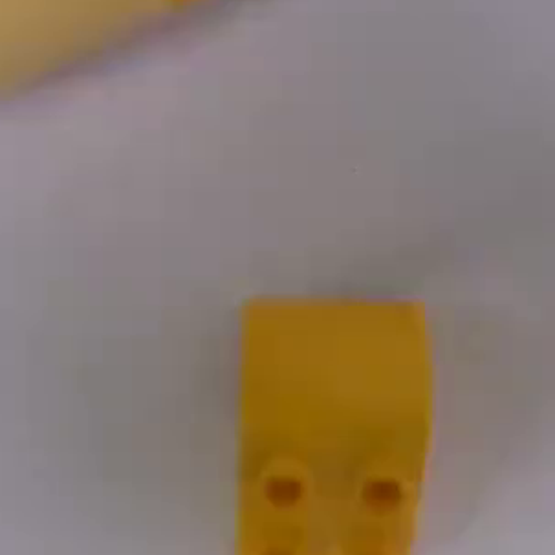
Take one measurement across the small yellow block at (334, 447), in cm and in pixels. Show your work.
Real span ≈ 3.0 cm
Edges: (241, 445), (426, 449)
Span in the image = √((426 - 241)² + (449 - 445)²) = 185 px
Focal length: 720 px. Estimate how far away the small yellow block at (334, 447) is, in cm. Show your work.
Distance = focal length × real span / span in the image = 720 × 3.0 / 185 = 11.7 cm
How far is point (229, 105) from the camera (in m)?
0.114
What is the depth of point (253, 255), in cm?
12.5
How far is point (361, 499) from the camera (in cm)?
12.0
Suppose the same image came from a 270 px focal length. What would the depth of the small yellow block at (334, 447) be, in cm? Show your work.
Distance = focal length × real span / span in the image = 270 × 3.0 / 185 = 4.4 cm
